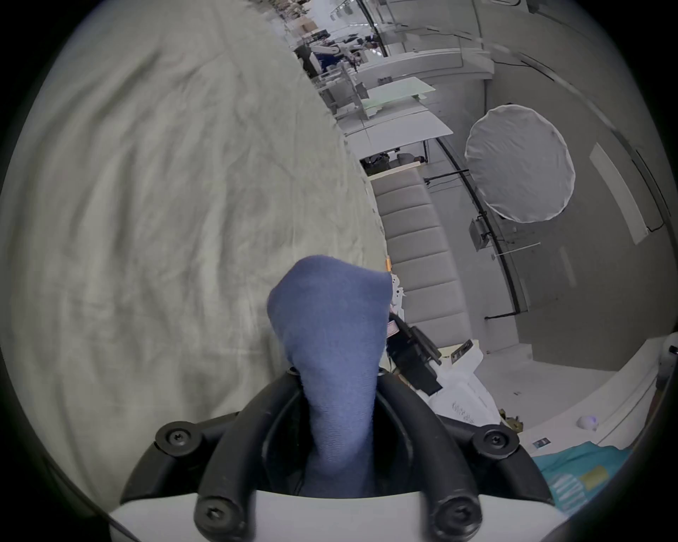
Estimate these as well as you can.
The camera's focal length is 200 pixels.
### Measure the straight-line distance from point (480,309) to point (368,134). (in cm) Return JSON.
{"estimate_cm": 615}

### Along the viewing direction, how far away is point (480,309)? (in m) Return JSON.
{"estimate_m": 5.56}

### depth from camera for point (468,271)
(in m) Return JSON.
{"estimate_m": 6.10}

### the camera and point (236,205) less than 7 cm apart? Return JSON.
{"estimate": false}

